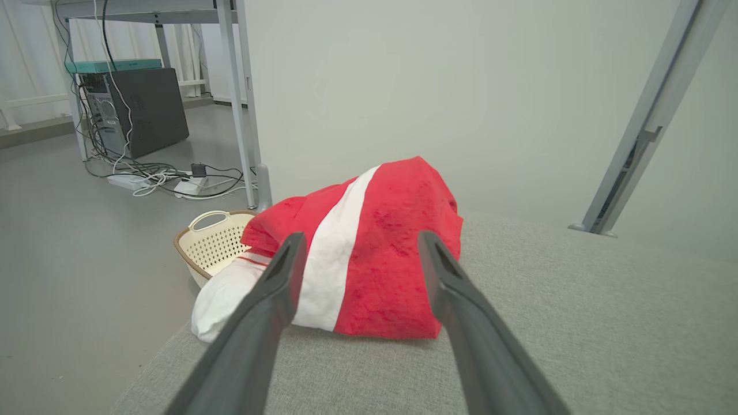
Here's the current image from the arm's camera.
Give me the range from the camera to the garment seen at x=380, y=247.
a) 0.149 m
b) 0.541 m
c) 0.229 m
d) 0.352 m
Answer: c
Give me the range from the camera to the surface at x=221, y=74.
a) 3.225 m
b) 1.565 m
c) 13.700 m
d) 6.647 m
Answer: a
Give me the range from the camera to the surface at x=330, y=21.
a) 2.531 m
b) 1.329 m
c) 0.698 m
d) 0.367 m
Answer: c
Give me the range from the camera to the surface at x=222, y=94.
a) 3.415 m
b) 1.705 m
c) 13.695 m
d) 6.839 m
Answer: a
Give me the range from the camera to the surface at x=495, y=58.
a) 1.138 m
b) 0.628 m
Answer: b
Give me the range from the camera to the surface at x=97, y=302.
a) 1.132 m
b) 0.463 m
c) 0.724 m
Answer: c
